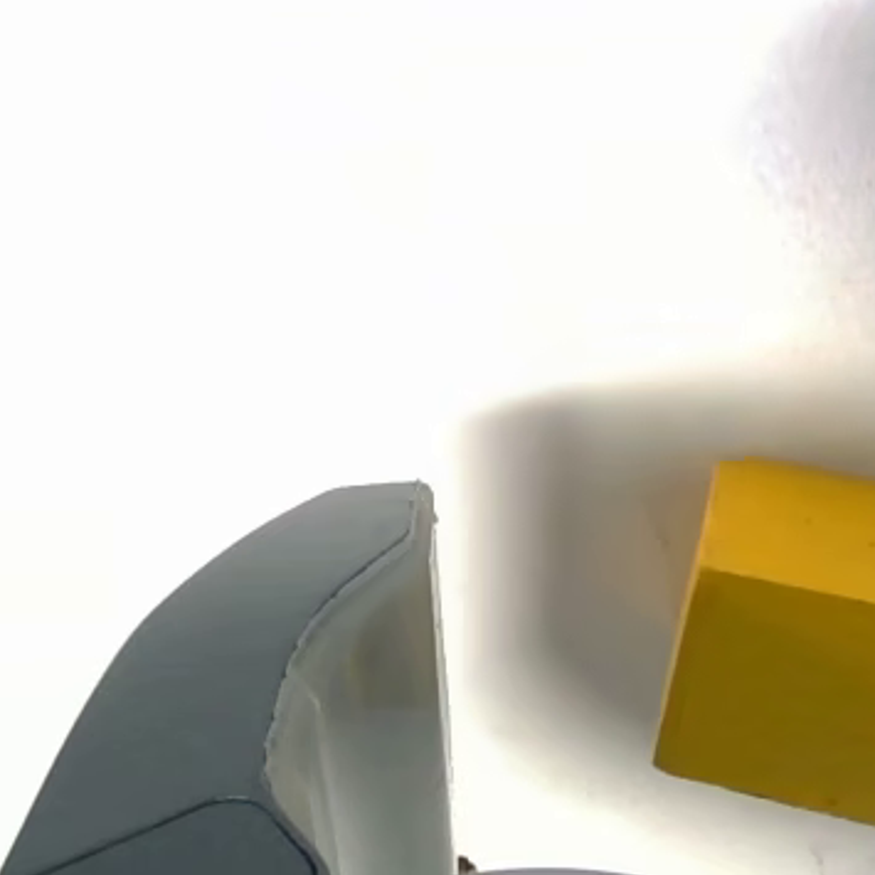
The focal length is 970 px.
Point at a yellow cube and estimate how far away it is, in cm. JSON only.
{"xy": [841, 617], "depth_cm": 13.4}
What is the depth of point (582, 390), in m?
0.170
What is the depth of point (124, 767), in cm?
7.9
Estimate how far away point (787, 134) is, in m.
0.139
